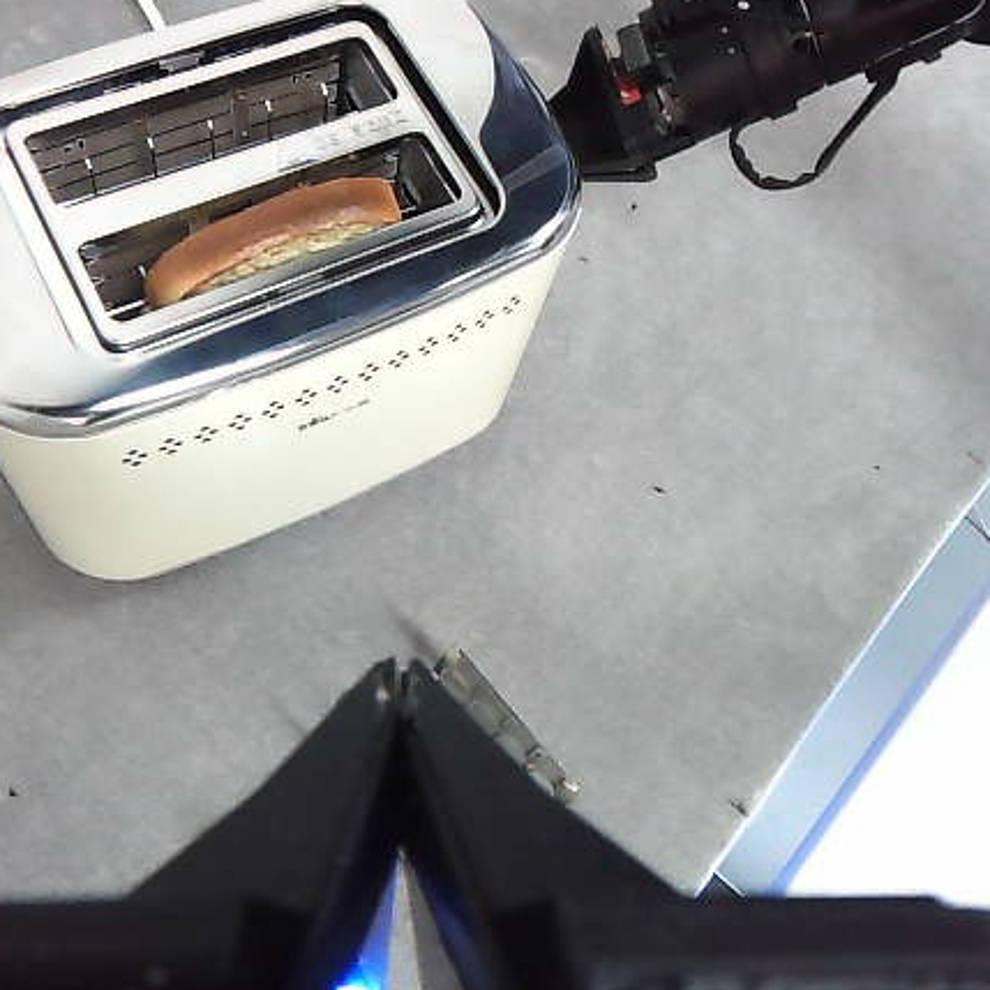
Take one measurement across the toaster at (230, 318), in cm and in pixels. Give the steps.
Real span: about 22.7 cm
Edges: (224, 13), (236, 544)
Span in the image = sqrt((236 - 224)^2 + (544 - 13)^2) = 531 px
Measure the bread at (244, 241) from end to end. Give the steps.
Real span: about 9.6 cm
Edges: (148, 275), (394, 189)
Span in the image = sqrt((394 - 148)^2 + (275 - 189)^2) = 261 px
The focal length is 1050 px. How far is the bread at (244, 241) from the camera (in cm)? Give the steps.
Distance = focal length * real span / span in the image = 1050 * 9.6 / 261 = 38.6 cm
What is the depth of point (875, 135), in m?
0.679
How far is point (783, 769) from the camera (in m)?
0.505
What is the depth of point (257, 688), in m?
0.495
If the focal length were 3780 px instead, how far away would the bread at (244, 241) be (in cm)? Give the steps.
Distance = focal length * real span / span in the image = 3780 * 9.6 / 261 = 139.0 cm
